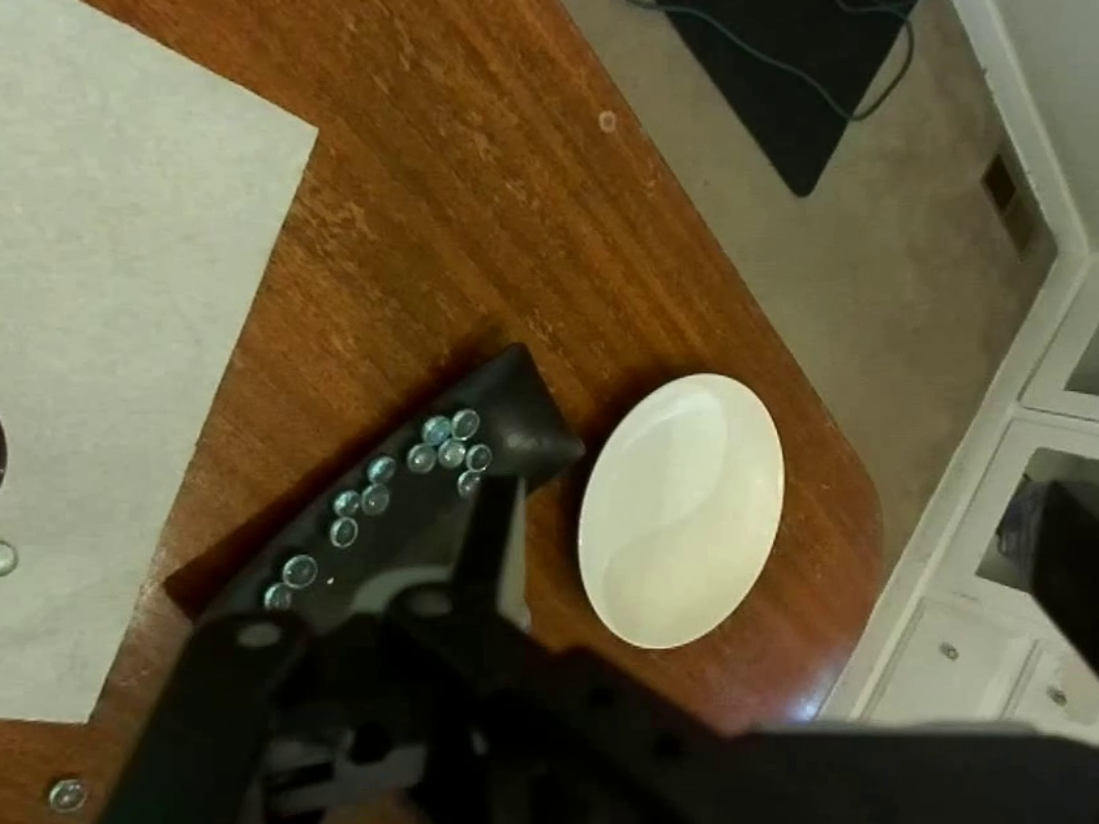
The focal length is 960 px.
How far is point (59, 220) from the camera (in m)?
0.468
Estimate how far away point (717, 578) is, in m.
0.797
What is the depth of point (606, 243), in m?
0.685
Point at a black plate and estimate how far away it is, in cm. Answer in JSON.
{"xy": [420, 516], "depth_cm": 61.5}
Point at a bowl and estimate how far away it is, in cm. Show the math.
Location: (681, 513)
Edge pixels: (631, 645), (731, 377)
Apparent span = √((731 - 631)² + (645 - 377)²) = 286 px
Real span ≈ 22.1 cm
Depth = focal length · real span / apparent span = 960 · 22.1 / 286 = 74.2 cm
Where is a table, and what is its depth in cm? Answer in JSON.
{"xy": [483, 226], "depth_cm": 61.8}
